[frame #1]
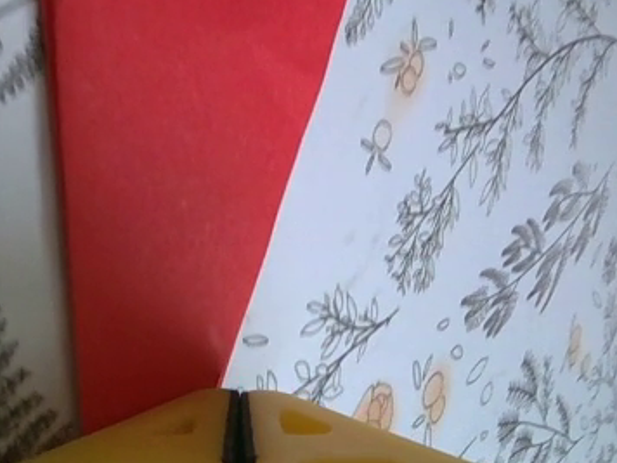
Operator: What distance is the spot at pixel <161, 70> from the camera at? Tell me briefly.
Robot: Close to 0.079 meters.
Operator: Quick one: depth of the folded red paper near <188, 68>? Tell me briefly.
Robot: Roughly 0.082 meters from the viewpoint.
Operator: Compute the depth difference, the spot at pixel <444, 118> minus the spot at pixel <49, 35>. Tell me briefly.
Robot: About 0.074 meters further away.
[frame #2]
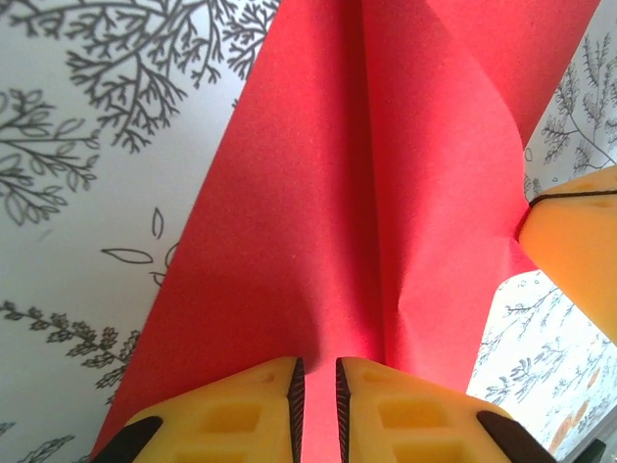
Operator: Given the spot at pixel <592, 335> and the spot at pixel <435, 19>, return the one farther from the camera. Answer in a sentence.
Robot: The spot at pixel <592, 335> is the farther one.
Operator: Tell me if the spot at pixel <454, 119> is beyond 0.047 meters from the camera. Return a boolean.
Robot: True
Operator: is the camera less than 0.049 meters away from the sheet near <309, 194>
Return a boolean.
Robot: False
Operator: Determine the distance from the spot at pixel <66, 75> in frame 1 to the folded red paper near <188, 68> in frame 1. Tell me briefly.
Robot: Roughly 0.017 meters in a straight line.
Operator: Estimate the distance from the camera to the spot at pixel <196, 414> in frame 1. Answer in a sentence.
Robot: It's roughly 0.082 meters from the lens.
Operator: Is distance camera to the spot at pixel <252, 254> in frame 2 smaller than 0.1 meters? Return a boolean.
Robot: True
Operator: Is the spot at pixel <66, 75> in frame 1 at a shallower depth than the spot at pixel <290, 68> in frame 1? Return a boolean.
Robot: True
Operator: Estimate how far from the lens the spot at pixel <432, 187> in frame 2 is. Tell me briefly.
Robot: Maybe 0.087 meters.
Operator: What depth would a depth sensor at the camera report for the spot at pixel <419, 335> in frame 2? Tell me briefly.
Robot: About 0.111 meters from the camera.
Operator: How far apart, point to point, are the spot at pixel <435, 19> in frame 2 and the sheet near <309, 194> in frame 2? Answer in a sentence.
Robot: I get 0.042 meters.
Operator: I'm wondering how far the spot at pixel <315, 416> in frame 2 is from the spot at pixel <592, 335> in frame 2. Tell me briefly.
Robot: About 0.260 meters apart.
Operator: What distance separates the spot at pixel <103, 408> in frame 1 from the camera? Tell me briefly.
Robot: About 0.082 meters from the camera.
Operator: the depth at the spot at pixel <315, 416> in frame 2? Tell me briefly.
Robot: Looks like 0.103 meters.
